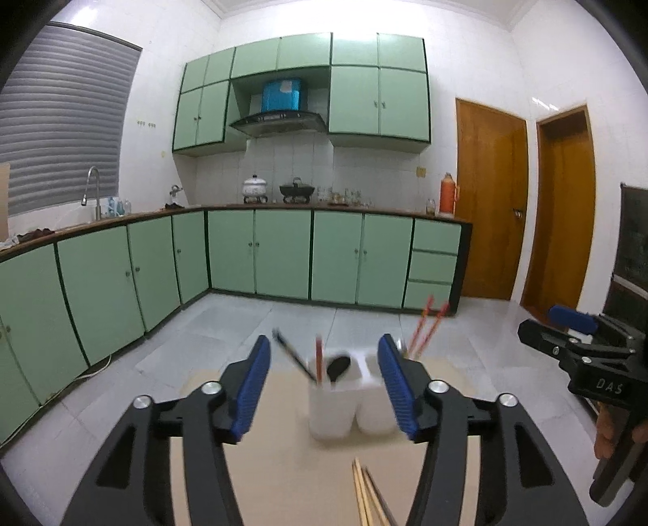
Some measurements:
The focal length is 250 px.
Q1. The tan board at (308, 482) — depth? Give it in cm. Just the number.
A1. 25

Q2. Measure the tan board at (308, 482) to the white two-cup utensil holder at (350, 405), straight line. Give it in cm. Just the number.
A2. 13

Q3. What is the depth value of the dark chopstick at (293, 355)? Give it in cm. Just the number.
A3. 26

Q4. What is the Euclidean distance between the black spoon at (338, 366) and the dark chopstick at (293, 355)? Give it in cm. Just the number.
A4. 11

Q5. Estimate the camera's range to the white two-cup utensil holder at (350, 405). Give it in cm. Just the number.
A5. 30

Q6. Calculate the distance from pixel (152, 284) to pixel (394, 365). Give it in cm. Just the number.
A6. 172

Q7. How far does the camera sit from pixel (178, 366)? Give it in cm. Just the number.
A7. 113

